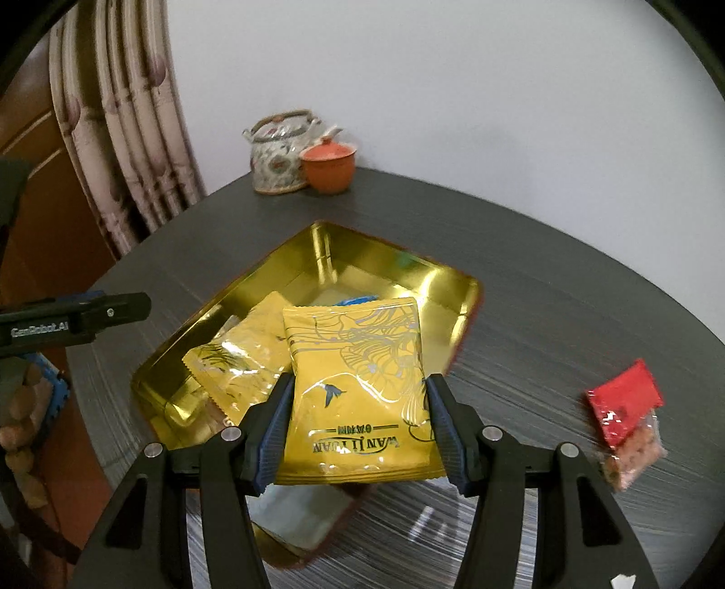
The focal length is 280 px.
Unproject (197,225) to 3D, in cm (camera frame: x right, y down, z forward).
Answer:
(-26.6, -13.1, 38.5)

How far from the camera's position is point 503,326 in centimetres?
23.6

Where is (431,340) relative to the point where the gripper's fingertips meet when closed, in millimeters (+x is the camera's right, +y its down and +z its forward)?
(57, -7, 96)

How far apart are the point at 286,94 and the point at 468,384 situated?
2.007 feet

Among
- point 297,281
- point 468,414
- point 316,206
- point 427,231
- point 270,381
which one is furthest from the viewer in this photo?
point 316,206

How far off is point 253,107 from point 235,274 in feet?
1.65

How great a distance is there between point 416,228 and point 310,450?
1.009 ft

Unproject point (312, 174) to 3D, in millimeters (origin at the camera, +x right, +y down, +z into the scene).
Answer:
(-73, -196, 383)

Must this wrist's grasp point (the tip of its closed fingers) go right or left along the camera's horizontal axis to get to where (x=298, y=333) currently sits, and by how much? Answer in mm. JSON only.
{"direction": "left", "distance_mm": 28}

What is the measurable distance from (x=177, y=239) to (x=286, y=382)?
396 mm

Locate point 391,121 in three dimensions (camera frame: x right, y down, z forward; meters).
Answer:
(0.052, -0.310, 0.394)

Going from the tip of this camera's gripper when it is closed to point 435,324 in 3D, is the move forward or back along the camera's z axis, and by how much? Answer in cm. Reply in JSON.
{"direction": "forward", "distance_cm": 10.7}

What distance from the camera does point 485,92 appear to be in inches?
11.01

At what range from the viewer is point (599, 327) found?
0.23 metres

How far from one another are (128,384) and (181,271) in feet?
0.54

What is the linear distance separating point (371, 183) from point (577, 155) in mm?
337

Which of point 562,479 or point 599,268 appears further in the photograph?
point 599,268

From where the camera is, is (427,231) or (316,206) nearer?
(427,231)

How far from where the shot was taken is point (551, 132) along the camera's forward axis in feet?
0.86

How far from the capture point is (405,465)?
88mm

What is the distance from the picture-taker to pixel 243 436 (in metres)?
0.07

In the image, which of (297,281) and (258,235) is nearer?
(297,281)

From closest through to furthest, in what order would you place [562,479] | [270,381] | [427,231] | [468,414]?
[562,479] → [468,414] → [270,381] → [427,231]

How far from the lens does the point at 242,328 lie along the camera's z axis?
178mm

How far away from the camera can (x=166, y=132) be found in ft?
2.10

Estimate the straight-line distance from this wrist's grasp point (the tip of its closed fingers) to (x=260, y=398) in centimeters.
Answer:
6.8

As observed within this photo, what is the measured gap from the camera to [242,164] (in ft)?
2.22
